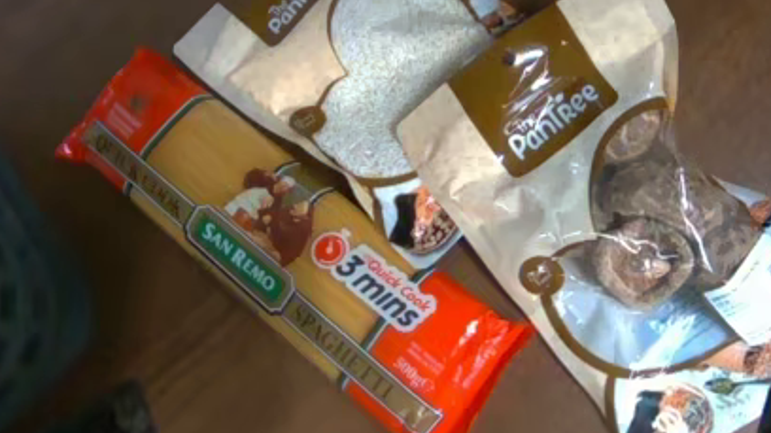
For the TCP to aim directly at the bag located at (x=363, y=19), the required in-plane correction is 6 cm to the left and 1 cm up.
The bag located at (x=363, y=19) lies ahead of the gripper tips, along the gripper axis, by 31 cm.
